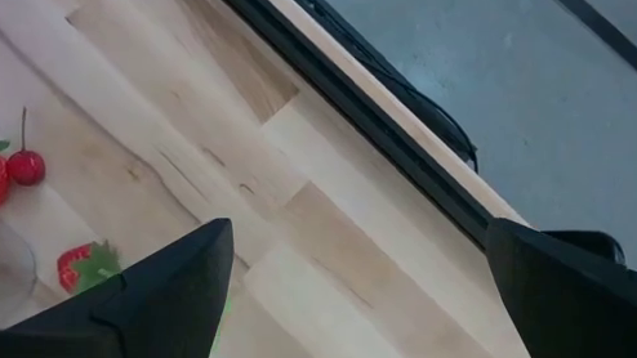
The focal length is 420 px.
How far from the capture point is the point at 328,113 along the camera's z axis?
322mm

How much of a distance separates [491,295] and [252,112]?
22.6 centimetres

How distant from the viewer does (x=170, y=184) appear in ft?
0.992

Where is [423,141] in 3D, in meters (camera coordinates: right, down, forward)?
(0.079, -0.029, 0.311)

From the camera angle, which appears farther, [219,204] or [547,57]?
[547,57]

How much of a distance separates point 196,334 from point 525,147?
4.402 feet

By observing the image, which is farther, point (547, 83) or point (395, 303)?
point (547, 83)

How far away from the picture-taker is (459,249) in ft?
1.032

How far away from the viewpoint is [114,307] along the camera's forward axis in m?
0.063

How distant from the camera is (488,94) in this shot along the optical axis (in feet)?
4.146

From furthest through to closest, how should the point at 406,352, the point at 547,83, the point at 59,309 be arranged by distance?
the point at 547,83 → the point at 406,352 → the point at 59,309

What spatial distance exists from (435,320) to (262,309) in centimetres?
12.4

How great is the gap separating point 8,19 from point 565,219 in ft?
4.430

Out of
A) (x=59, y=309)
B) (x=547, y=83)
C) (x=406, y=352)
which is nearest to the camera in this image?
(x=59, y=309)

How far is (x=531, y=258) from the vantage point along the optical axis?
8.7cm

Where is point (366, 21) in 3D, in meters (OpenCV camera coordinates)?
(0.149, -0.483, 1.262)

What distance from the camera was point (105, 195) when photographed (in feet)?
0.974

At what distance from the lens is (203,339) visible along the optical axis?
8.8cm

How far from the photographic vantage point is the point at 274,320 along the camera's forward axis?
295mm

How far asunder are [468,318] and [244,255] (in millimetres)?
169

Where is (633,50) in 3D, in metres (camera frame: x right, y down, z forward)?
(1.063, -0.432, 1.349)

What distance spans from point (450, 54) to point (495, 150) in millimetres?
324

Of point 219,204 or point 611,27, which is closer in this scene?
point 219,204
